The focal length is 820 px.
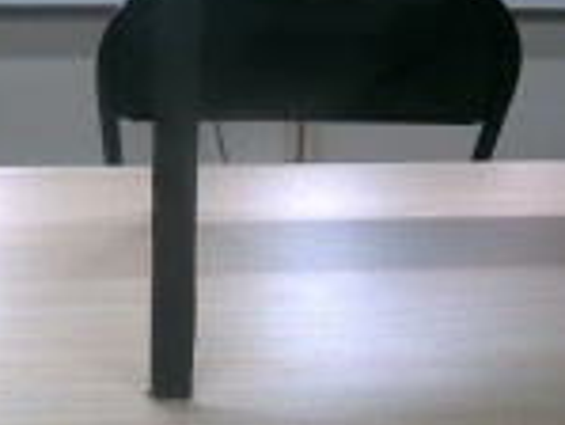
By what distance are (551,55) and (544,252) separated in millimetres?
1278

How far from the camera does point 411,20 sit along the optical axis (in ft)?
2.629

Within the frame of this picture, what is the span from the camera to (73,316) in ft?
1.019

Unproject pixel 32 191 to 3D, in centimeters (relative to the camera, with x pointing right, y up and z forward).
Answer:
(-14.4, 1.2, 46.0)

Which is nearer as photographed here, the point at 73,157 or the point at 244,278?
the point at 244,278

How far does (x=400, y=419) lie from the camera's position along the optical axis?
25.5cm

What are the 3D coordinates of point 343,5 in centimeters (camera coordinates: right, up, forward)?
(5.5, 19.5, 78.8)

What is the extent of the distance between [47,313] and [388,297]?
0.137m

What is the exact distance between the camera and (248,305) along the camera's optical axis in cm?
32.9

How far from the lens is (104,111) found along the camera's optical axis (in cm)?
84.8

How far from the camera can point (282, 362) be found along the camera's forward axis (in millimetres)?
285

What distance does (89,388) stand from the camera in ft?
0.857

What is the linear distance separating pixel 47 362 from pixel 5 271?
0.089m

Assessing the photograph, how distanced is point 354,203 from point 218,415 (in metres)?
0.234

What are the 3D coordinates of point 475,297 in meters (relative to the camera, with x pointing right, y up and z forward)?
(0.078, -0.035, 0.345)

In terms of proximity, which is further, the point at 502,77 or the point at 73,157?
the point at 73,157

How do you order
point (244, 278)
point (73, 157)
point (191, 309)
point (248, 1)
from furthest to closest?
point (73, 157), point (248, 1), point (244, 278), point (191, 309)

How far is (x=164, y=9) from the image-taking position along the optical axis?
22.3 centimetres

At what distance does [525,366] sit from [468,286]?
0.227 ft

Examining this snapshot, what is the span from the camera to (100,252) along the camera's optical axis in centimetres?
37.3

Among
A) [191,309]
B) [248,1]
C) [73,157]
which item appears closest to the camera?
[191,309]

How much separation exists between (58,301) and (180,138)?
0.397 feet

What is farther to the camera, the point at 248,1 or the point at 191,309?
the point at 248,1
